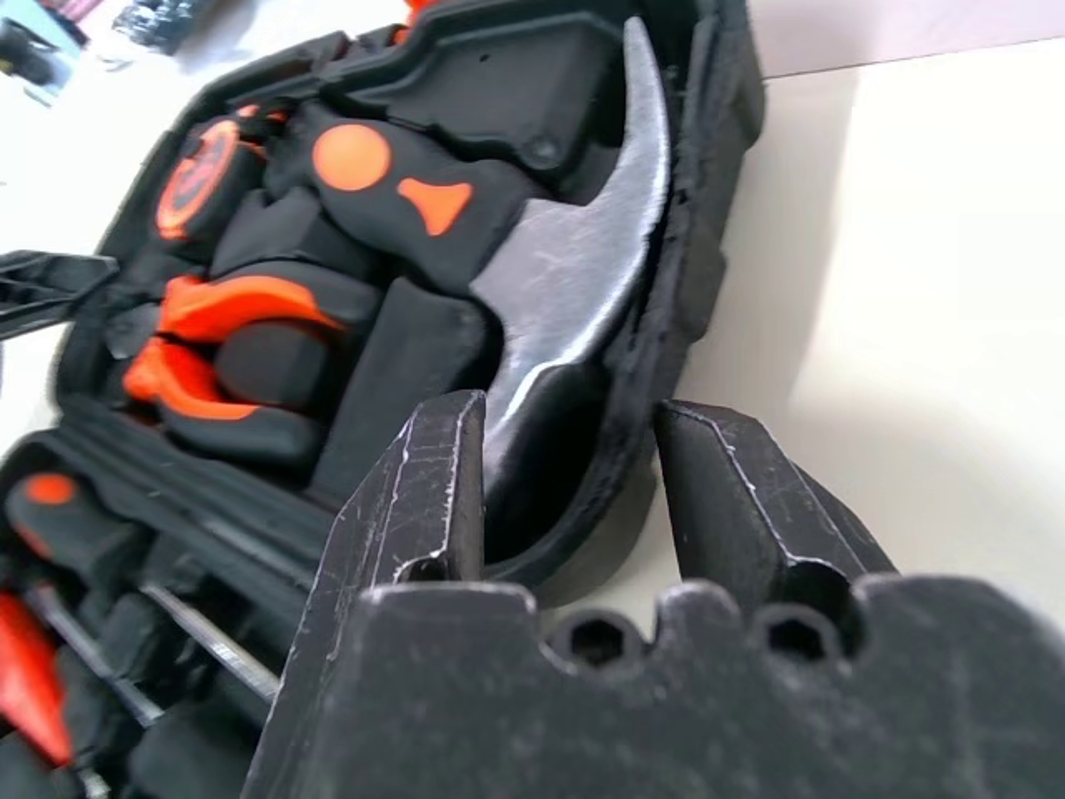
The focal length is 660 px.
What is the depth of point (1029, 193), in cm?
11.2
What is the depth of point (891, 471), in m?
0.105
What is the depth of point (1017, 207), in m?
0.112
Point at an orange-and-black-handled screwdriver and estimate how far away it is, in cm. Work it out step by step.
Position in the image: (396, 192)
Edges: (365, 243), (430, 138)
Size in the image = sqrt((430 - 365)^2 + (243 - 138)^2) = 123 px
Actual size: about 3.2 cm
Distance from the camera = focal length * actual size / size in the image = 660 * 3.2 / 123 = 17.2 cm
